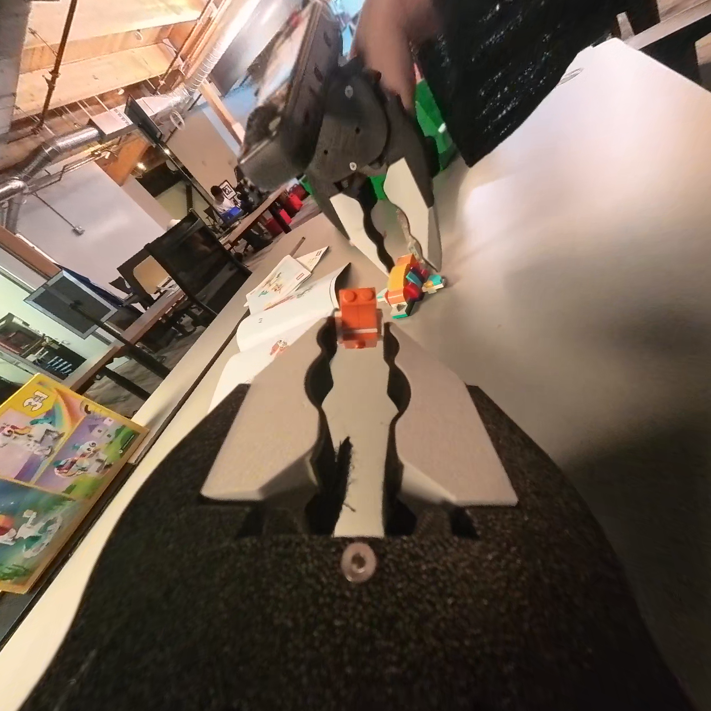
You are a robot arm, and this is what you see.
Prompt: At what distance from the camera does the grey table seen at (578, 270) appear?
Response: Around 0.195m.

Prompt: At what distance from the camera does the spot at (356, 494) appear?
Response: Around 0.176m.

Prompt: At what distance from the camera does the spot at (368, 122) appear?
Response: Around 0.200m.

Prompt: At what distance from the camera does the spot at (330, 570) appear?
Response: Around 0.049m.

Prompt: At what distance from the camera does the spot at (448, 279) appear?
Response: Around 0.269m.

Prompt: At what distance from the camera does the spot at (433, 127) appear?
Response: Around 0.419m.

